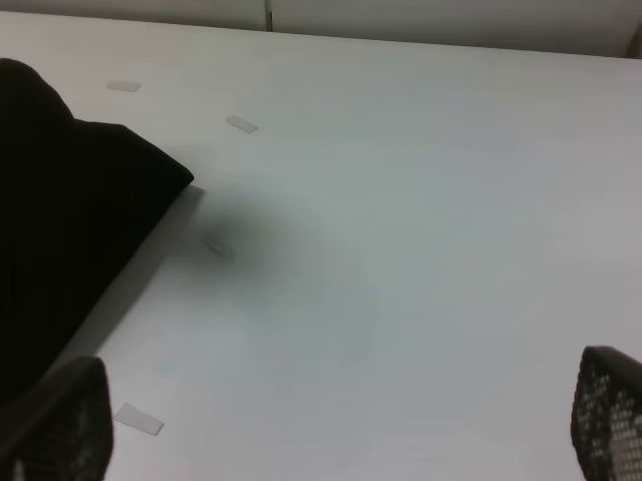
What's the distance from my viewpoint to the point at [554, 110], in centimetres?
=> Somewhere near 60.3 centimetres.
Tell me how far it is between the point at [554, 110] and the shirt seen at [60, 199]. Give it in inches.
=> Around 18.0 inches, point to point.
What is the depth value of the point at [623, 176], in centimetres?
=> Looks like 53.7 centimetres.
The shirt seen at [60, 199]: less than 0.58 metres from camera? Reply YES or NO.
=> YES
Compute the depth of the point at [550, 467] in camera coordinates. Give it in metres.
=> It's roughly 0.353 metres from the lens.
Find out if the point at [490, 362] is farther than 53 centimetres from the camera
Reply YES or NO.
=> NO
